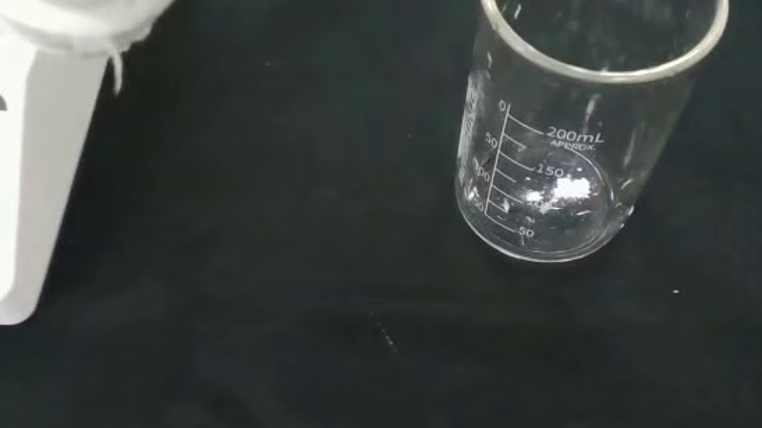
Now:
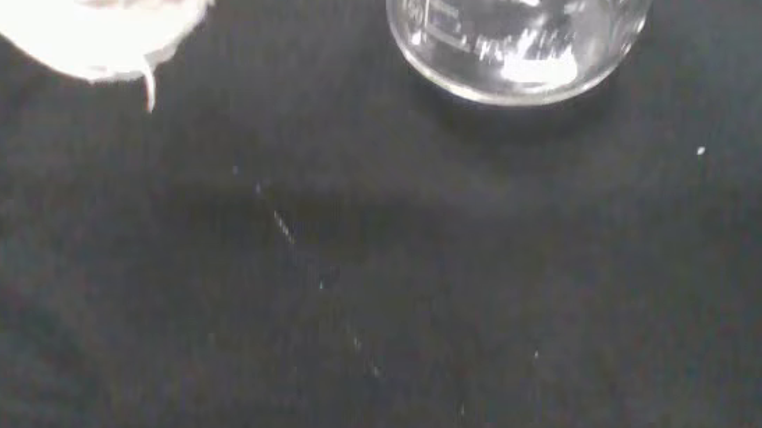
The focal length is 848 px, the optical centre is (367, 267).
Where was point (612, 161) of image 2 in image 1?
[609, 299]
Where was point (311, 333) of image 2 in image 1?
[408, 415]
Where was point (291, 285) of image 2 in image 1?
[393, 381]
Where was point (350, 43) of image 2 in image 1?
[427, 212]
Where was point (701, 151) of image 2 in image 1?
[675, 292]
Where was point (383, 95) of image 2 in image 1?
[451, 249]
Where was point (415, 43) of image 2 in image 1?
[475, 214]
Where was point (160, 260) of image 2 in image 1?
[305, 363]
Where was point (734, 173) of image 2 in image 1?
[693, 310]
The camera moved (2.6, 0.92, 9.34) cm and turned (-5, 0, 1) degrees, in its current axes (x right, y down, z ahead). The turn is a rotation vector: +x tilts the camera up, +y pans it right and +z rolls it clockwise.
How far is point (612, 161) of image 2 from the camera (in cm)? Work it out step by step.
Match in image 1: (609, 299)
Lens distortion: small
With the camera's turn undone = (609, 299) rotated by (5, 0, -1) degrees = (609, 221)
Parallax in y = 221 − 161 = 60 px
Pixels from centre = 221 − 267 = -46 px
Depth = (focal length × move down − pixels from centre × move ahead) / parallax = (848 × 0.92 − (-46) × 9.34) / 60 = (780.16 − (-429.64)) / 60 = 1209.8 / 60 = 20.2 cm
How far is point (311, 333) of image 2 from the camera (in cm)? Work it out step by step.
Match in image 1: (408, 415)
Lens distortion: small
With the camera's turn undone = (408, 415) rotated by (5, 0, -1) degrees = (409, 339)
Parallax in x = 409 − 311 = 98 px
Pixels from centre = 409 − 367 = 42 px
Depth = (focal length × move right − pixels from centre × move ahead) / parallax = (848 × 2.6 − 42 × 9.34) / 98 = (2204.8 − 392.28) / 98 = 1812.52 / 98 = 18.5 cm
